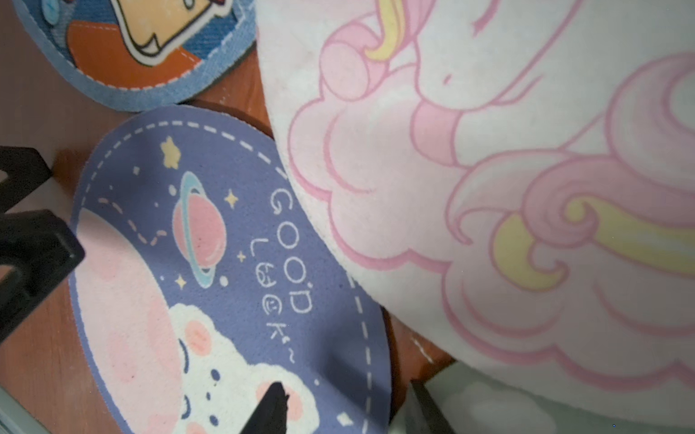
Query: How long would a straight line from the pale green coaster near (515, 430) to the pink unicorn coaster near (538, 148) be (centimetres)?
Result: Roughly 7.1 centimetres.
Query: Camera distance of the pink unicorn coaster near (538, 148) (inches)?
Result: Roughly 2.8 inches.
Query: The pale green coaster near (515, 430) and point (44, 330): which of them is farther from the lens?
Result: Point (44, 330).
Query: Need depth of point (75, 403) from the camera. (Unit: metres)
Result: Roughly 0.181 metres.
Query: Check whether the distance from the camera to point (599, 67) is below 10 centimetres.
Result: Yes.
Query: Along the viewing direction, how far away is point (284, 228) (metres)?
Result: Roughly 0.102 metres.
